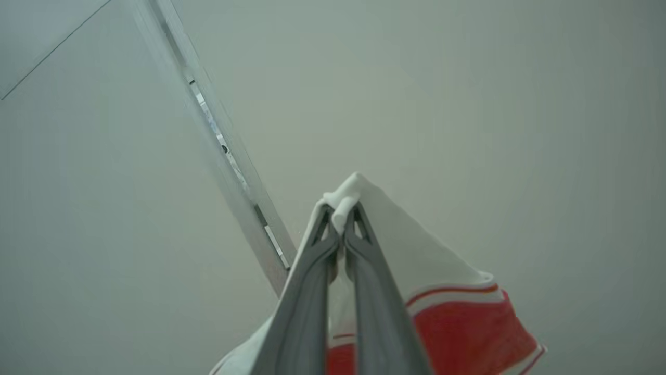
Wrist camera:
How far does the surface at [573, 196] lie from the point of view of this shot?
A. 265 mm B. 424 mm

B

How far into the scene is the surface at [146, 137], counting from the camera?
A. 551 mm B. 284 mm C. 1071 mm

A

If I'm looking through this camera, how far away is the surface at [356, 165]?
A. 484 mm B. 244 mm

A

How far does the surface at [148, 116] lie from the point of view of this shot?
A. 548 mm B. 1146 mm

A

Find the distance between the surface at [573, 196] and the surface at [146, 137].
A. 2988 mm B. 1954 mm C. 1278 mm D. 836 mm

D

